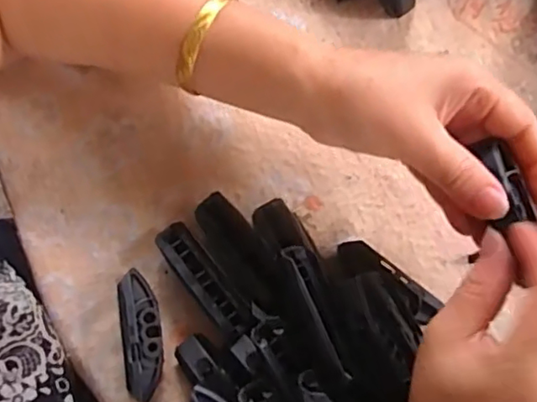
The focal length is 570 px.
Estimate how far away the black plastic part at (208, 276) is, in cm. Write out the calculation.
Edges: (163, 230), (244, 332)
True size: about 7.5 cm
Size in the image = sqrt((244 - 163)^2 + (332 - 230)^2) = 130 px
Depth = focal length * true size / size in the image = 570 * 7.5 / 130 = 32.9 cm
